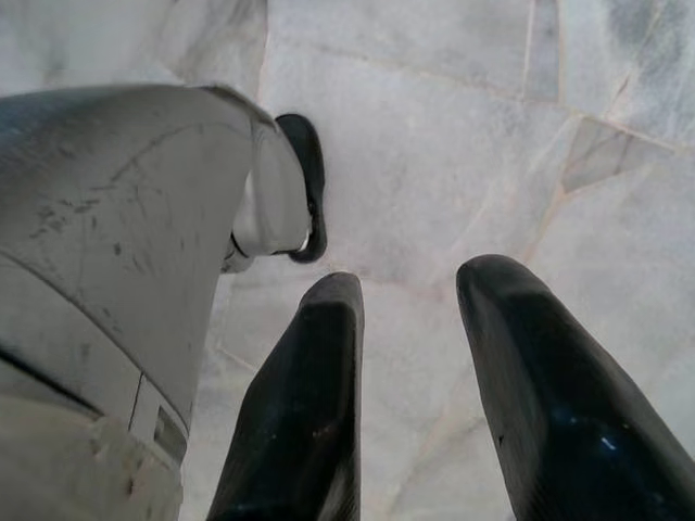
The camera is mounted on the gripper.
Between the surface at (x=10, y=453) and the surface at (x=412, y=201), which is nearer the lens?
the surface at (x=10, y=453)

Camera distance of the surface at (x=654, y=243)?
60.8 cm

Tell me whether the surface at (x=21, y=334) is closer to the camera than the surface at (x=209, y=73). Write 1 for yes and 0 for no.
1

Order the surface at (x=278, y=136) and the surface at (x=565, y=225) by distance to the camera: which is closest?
the surface at (x=278, y=136)

